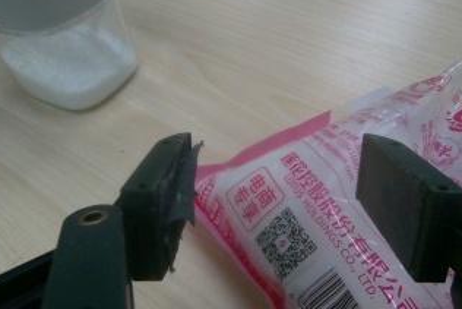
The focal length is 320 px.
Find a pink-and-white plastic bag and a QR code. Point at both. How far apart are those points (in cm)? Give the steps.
Pink-and-white plastic bag: at (279, 210), depth ≈ 13.5 cm
QR code: at (284, 242), depth ≈ 12.7 cm
Difference across the image ≈ 1.1 cm
Depth difference = 13.5 - 12.7 = 0.8 cm
Total distance = sqrt(difference across the image^2 + depth difference^2) = sqrt(1.1^2 + 0.8^2) = 1.4 cm
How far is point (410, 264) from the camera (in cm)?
7.3
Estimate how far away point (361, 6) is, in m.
0.331
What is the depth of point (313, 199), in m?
0.130
